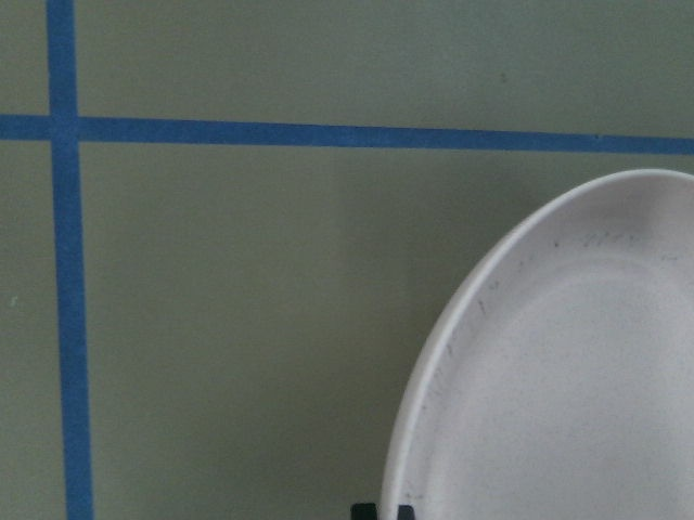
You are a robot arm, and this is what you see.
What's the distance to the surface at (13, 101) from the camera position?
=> 22.1 centimetres
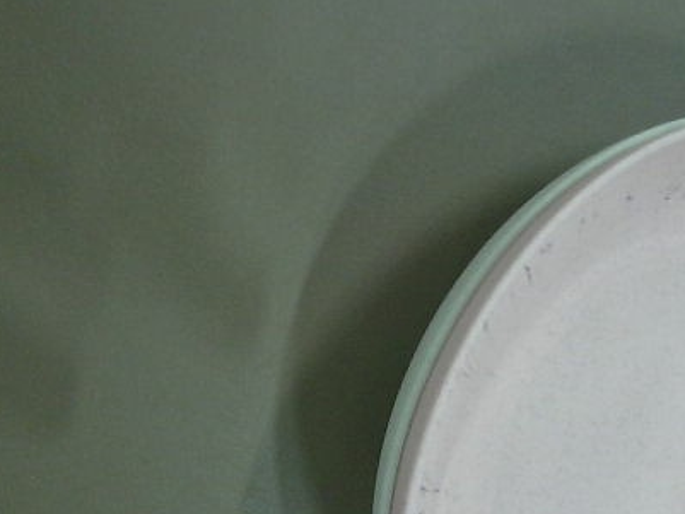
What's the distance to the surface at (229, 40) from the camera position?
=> 18.6 centimetres
